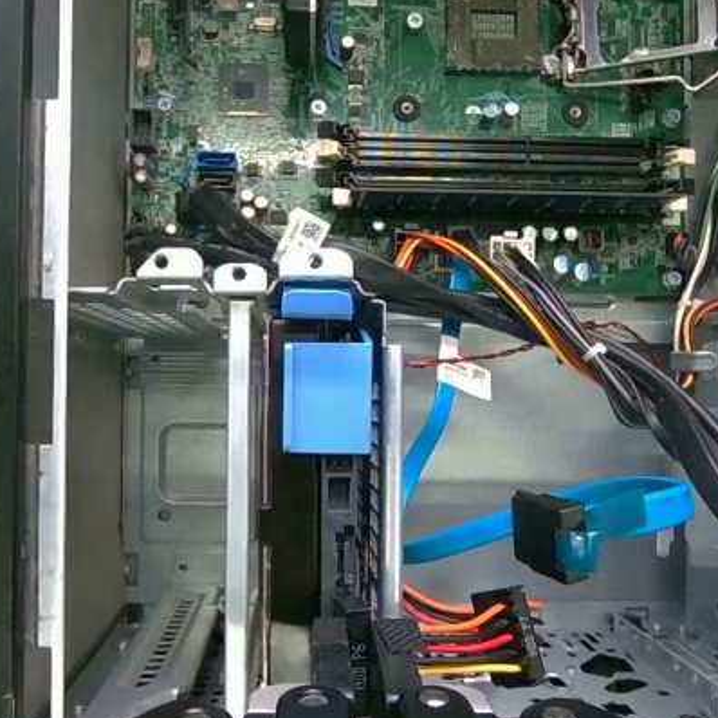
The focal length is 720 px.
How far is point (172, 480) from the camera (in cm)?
32.0
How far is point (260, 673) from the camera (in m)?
0.17
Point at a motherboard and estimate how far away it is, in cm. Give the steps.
Pixel: (361, 80)
Edges: (130, 116), (684, 116)
Apparent span = 684 − 130 = 554 px
Actual span ≈ 24.2 cm
Depth = focal length × actual span ÷ apparent span = 720 × 24.2 ÷ 554 = 31.5 cm
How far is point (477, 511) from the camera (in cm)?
32.8
